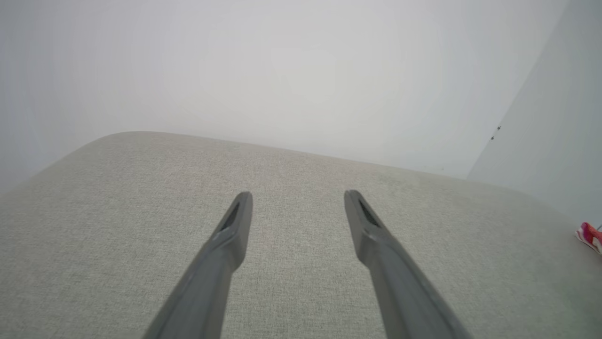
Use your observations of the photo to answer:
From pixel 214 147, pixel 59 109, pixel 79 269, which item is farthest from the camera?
pixel 59 109

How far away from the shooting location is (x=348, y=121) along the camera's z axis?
2.183 ft

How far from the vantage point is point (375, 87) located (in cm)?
62.6

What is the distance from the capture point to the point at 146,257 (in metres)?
0.225

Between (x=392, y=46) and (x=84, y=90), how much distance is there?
0.806 metres

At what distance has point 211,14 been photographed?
0.521 meters

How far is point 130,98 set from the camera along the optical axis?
1.961 feet

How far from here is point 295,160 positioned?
462 millimetres

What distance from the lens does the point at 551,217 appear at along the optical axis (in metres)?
0.468

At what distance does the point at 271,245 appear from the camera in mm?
262

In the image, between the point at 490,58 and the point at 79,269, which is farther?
the point at 490,58

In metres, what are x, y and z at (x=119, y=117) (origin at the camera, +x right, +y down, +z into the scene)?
(-0.495, -0.117, 0.617)

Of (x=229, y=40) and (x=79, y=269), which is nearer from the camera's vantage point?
(x=79, y=269)

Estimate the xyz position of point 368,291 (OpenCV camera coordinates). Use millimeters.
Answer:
(71, 135, 234)

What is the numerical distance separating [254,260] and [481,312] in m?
0.251

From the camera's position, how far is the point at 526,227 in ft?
1.310

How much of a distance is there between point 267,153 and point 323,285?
29.3cm

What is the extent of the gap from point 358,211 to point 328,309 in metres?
0.172

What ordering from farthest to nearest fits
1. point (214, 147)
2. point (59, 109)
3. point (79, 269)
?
point (59, 109)
point (214, 147)
point (79, 269)

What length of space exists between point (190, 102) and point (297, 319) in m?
0.585

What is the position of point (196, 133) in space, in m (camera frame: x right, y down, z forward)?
(-0.292, -0.077, 0.649)

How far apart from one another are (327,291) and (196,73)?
1.895ft

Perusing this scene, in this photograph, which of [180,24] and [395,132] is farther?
[395,132]
